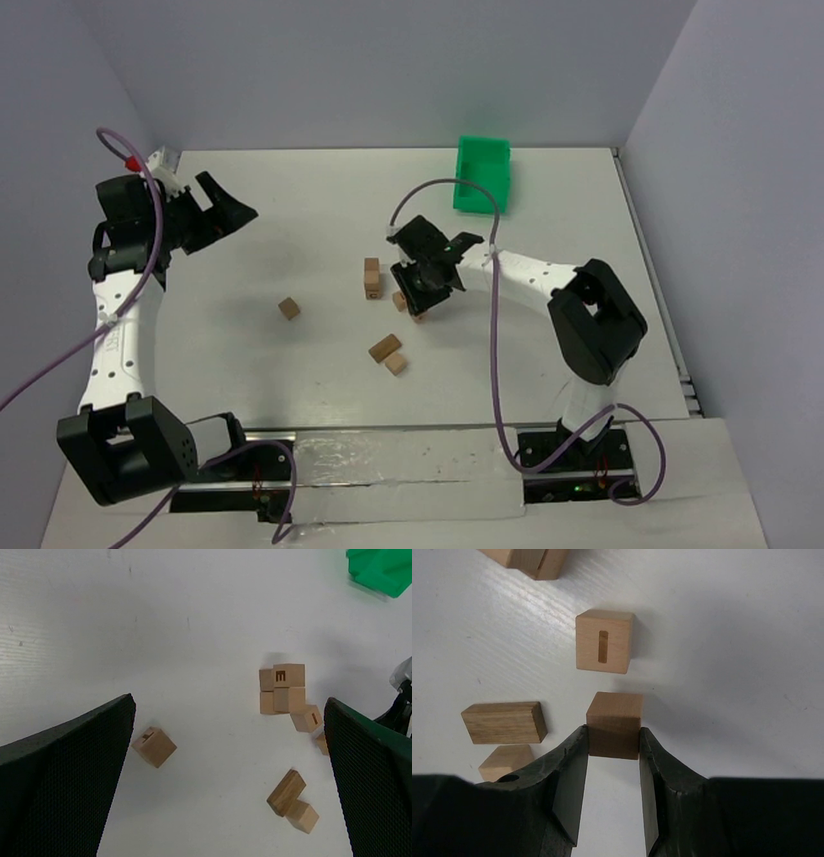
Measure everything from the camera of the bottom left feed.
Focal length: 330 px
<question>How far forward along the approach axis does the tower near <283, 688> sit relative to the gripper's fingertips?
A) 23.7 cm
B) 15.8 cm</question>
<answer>B) 15.8 cm</answer>
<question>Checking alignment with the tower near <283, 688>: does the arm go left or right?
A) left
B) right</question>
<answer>B) right</answer>
